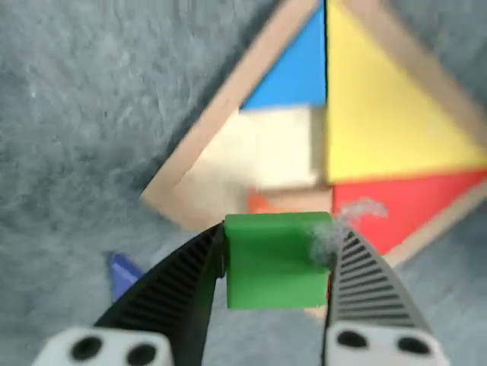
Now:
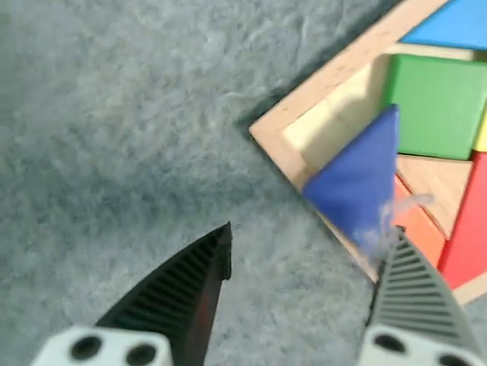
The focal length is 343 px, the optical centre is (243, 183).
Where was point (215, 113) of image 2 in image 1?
[112, 184]
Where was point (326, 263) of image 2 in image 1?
hidden
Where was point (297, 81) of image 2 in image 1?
[171, 148]
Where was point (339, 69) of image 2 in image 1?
[200, 136]
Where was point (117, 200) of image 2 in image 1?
[56, 264]
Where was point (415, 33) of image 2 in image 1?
[250, 102]
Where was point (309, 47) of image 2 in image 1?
[171, 119]
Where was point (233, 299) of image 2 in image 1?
hidden
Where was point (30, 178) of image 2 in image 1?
out of view
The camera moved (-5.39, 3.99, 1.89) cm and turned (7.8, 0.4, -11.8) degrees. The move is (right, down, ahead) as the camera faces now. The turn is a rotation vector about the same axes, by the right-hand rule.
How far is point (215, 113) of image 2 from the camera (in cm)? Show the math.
Match in image 1: (112, 184)
Lens distortion: small
Corrected for the turn = (112, 184) rotated by (-7.8, -0.4, 11.8) degrees = (106, 203)
Shift in x = 106 - 215 = -109 px
Pixels from centre = 106 - 243 = -137 px
Depth = (focal length × move right - pixels from centre × move ahead) / shift = (343 × (-5.39) - (-137) × 1.89) / (-109) = (-1848.77 - (-258.93)) / (-109) = -1589.84 / (-109) = 14.6 cm
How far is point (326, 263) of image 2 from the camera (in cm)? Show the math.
Match in image 1: hidden, so can't triangulate
Depth by eye ≈ 16.4 cm
